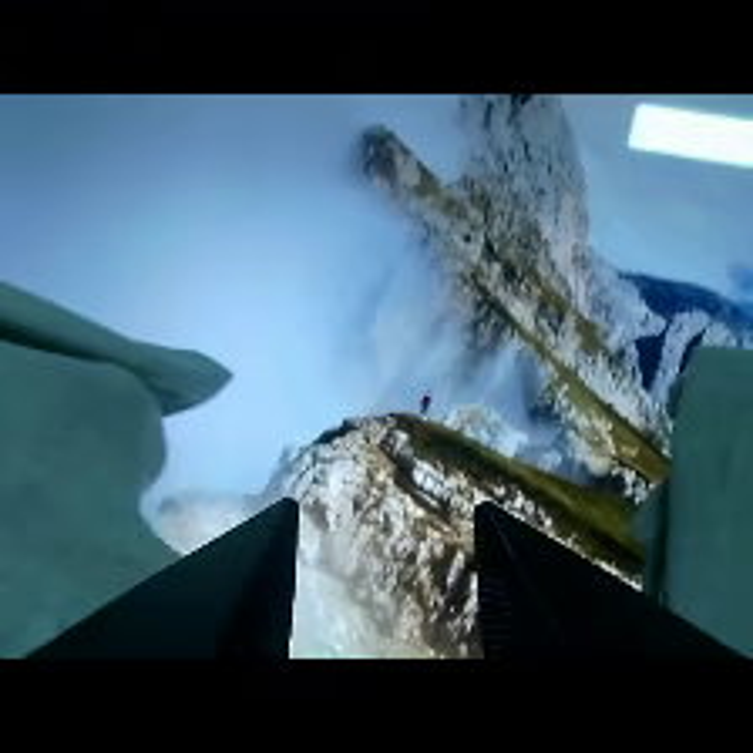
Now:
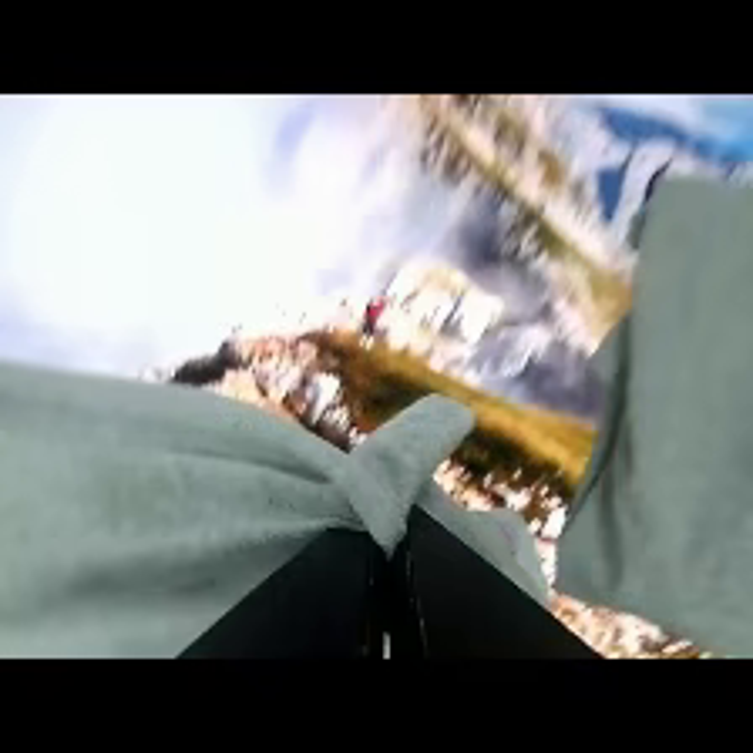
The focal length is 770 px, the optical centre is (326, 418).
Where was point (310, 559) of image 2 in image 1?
on the gripper
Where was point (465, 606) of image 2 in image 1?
on the gripper
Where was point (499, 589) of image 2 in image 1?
on the gripper
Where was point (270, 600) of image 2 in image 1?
on the gripper
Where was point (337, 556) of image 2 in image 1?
on the gripper
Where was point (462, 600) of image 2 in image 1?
on the gripper
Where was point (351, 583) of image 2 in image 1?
on the gripper
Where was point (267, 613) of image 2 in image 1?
on the gripper
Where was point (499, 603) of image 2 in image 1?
on the gripper
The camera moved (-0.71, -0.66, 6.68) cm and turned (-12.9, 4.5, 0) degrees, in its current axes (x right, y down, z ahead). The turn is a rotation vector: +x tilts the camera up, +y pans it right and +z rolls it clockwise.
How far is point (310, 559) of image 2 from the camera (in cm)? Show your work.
Match in image 1: it moves with the camera, so can't triangulate
Depth by eye: about 13.7 cm
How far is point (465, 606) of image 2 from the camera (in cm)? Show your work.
Match in image 1: it moves with the camera, so can't triangulate
Depth by eye: about 11.9 cm
